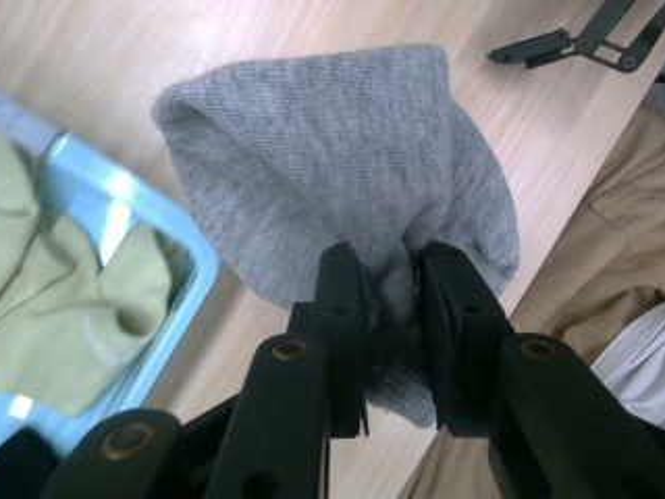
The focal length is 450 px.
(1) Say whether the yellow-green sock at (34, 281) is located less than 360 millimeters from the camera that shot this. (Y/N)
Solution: Y
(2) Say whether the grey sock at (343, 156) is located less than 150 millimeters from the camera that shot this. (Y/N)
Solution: Y
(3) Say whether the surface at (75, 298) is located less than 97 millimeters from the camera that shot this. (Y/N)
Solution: N
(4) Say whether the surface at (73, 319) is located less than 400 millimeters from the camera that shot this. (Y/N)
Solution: Y
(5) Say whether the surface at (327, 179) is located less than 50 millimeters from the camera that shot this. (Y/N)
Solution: N
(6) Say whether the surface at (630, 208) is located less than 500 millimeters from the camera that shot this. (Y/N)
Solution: Y
